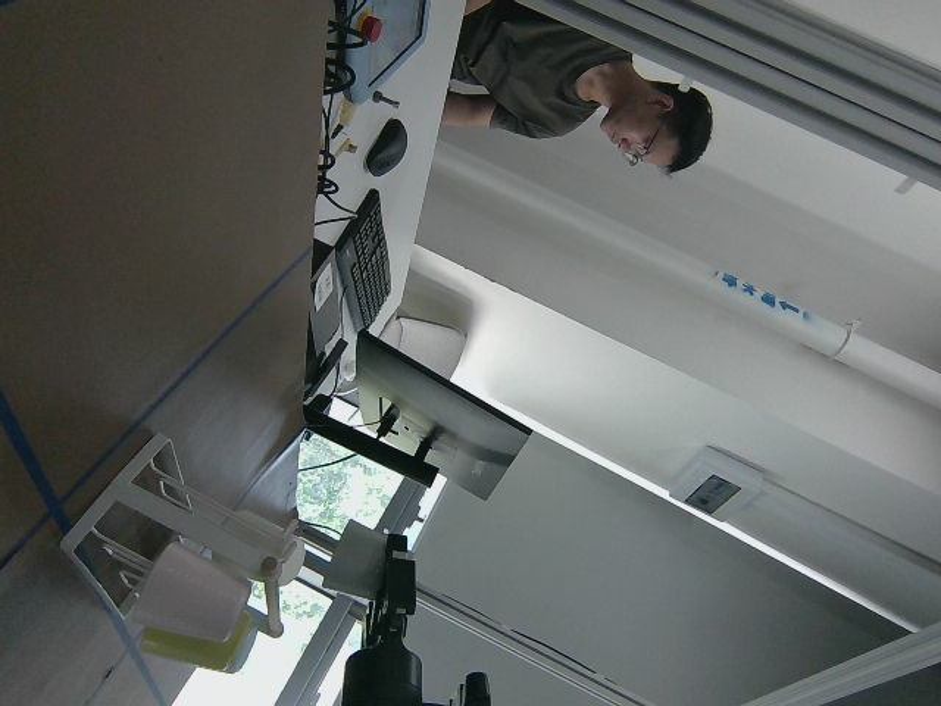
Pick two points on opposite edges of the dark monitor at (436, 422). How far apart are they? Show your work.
True size ≈ 31.1 cm
Opposite edges: (356, 375), (507, 465)
Size in pixels = √((507 − 356)² + (465 − 375)²) = 176 px
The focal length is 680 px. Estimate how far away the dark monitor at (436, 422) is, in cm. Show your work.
Distance = focal length × true size / size in pixels = 680 × 31.1 / 176 = 120.2 cm
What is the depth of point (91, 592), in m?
0.697
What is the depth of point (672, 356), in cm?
240.0
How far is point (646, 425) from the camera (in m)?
2.643
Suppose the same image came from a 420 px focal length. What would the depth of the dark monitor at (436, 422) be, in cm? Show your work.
Distance = focal length × true size / size in pixels = 420 × 31.1 / 176 = 74.2 cm
